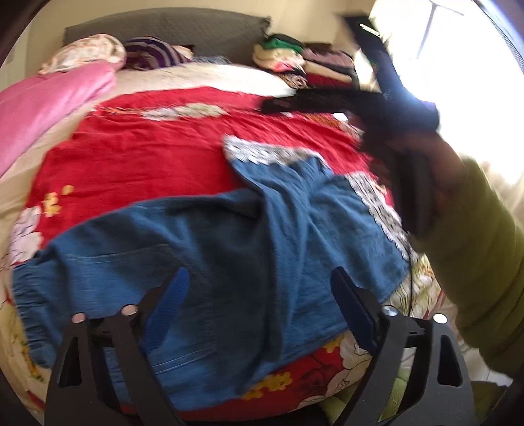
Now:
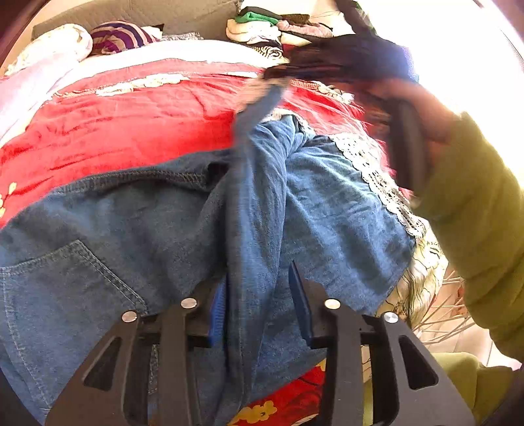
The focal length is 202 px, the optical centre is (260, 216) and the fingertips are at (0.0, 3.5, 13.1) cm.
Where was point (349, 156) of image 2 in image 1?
[359, 193]
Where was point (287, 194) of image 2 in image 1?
[309, 222]
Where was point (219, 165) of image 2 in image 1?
[263, 199]
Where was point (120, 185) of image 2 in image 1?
[190, 207]
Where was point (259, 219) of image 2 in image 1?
[292, 240]
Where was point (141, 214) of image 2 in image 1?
[208, 230]
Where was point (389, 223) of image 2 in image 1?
[388, 249]
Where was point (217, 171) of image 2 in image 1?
[262, 203]
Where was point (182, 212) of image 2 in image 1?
[240, 232]
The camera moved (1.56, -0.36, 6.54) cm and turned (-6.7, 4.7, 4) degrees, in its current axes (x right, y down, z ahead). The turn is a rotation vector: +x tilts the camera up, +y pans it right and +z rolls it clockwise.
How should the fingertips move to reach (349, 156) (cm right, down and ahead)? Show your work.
Match in image 1: (359, 193)
Lens distortion: too large to triangulate
Estimated depth ≈ 25.8 cm
Right of the camera ≈ 12.7 cm
Down from the camera ≈ -8.6 cm
Offset = (right, down, depth) - fingertips = (12.7, -8.6, 25.8) - (0.0, 3.5, 13.1) = (12.7, -12.1, 12.7) cm
Between the fingers? no
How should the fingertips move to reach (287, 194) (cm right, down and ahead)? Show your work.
Match in image 1: (309, 222)
Lens distortion: small
Without the rotation = (309, 222) rotated by (6.7, -4.7, -4) degrees = (291, 196)
Parallax in x = 291 - 287 = 4 px, too small to triangulate
Estimated depth ≈ 17.2 cm
Right of the camera = (x - centre x) × depth / focal length = (287 - 260) × 17.2 / 202 = 2.3 cm
Down from the camera = (y - centre y) × depth / focal length = (194 - 216) × 17.2 / 202 = -1.9 cm
Offset = (right, down, depth) - fingertips = (2.3, -1.9, 17.2) - (0.0, 3.5, 13.1) = (2.3, -5.4, 4.1) cm
Between the fingers? no
